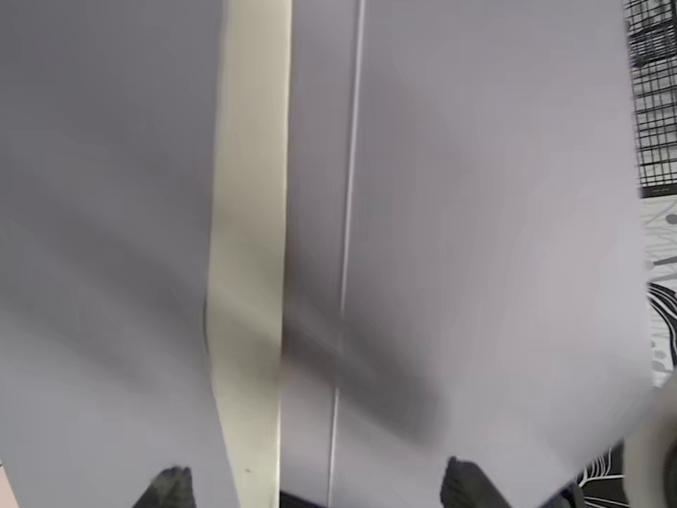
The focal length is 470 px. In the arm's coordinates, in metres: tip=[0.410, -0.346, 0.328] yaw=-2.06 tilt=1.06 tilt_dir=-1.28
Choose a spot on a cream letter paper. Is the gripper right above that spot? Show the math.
Cream letter paper: at (252, 230)
Where the gripper would land: (188, 451)
Offset right in the picture ~ -0.017 m (measured parallel to the ground, though from here the point appears right of the landing spot)
Offset up in the picture ~ 0.047 m
Picture right, in the arm's axes = (cos(yaw), sin(yaw)) = (cos(-2.06), sin(-2.06)) = (-0.470, -0.883)
Picture up, in the arm's axes = (-sin(yaw), cos(yaw)) = (0.883, -0.470)
Move = offset right * picture right + offset up * picture up = -0.017 * (-0.470, -0.883) + 0.047 * (0.883, -0.470) = (0.049, -0.007) m
Target = tip + move = (0.410, -0.346) + (0.049, -0.007) = (0.459, -0.353) m
Length of the move = sqrt(0.049**2 + (-0.007)**2) = 0.049 m
Lined up (within 0.02 m)? 0.049 >= 0.02, so no
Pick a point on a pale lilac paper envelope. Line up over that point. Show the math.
Pale lilac paper envelope: at (67, 120)
Where the gripper would land: (188, 451)
Offset right in the picture ~ -0.043 m
Offset up in the picture ~ 0.066 m
Picture right, in the arm's axes = (cos(yaw), sin(yaw)) = (cos(-2.06), sin(-2.06)) = (-0.470, -0.883)
Picture up, in the arm's axes = (-sin(yaw), cos(yaw)) = (0.883, -0.470)
Move = offset right * picture right + offset up * picture up = -0.043 * (-0.470, -0.883) + 0.066 * (0.883, -0.470) = (0.078, 0.007) m
Target = tip + move = (0.410, -0.346) + (0.078, 0.007) = (0.488, -0.339) m
Length of the move = sqrt(0.078**2 + 0.007**2) = 0.078 m
Lined up before moving (within 0.02 m)? 0.078 >= 0.02, so no
